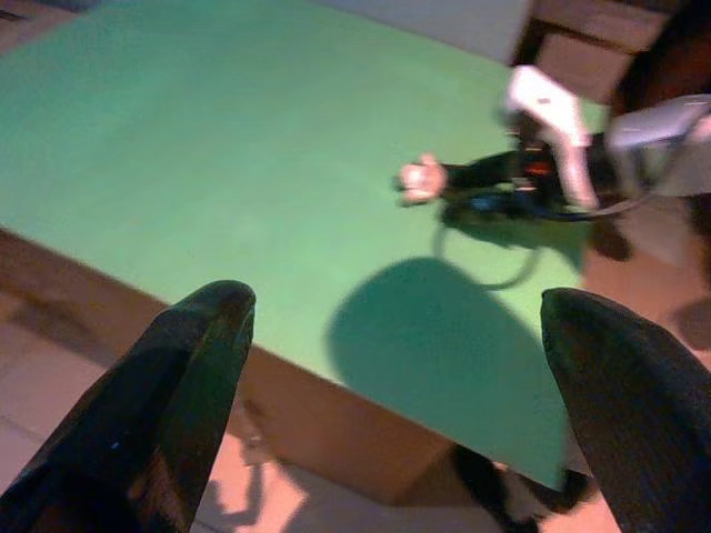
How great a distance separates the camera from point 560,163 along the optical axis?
12.25 inches

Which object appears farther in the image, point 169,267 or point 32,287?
point 32,287

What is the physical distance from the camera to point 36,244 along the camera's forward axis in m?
0.327

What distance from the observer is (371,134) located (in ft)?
1.450

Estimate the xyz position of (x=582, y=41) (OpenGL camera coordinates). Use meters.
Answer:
(0.437, 0.457, -0.895)

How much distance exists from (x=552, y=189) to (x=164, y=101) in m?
0.363

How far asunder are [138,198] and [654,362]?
1.235ft

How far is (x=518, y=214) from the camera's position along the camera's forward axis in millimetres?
363

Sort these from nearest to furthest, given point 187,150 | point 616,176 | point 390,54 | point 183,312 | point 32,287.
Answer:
point 183,312, point 616,176, point 187,150, point 390,54, point 32,287

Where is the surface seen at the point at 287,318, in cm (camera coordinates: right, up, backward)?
(-5.3, -3.3, -31.6)

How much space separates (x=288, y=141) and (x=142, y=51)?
0.695 ft

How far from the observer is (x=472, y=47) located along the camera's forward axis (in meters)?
0.546

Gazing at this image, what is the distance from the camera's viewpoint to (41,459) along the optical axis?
55mm

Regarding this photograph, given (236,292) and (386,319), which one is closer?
(236,292)

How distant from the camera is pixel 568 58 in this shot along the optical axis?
0.916 m

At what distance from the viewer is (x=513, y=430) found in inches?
11.48

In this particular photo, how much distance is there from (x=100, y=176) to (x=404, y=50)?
1.210 feet

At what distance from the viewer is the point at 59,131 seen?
0.396 m

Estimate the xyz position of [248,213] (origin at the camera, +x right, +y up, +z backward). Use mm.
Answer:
(-92, 46, -365)

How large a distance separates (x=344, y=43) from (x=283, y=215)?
285mm

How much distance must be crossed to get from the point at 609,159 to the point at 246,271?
26.5 centimetres

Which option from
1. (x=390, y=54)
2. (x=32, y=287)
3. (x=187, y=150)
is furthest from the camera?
(x=32, y=287)

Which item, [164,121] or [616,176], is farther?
[164,121]
